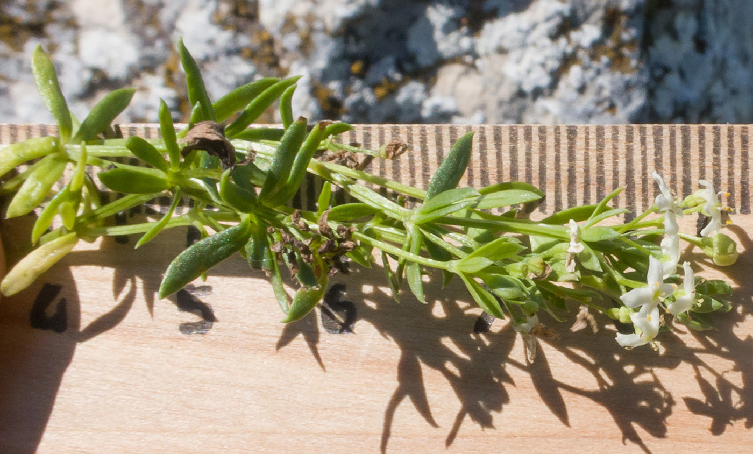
Estimate the physical length of the flower cluster from the picture. I need it in centimeters. Number only. 1.2
Tell me the distance from the camera to the narrow green leaf at (51, 92). I need it in centimeters. Number only. 5.9
Depth to the flower cluster, please. I need it in centimeters. Number only. 5.3
What is the true 3D distance from the flower cluster at (669, 264) to the narrow green leaf at (51, 92), in centimeters? Number only. 4.4
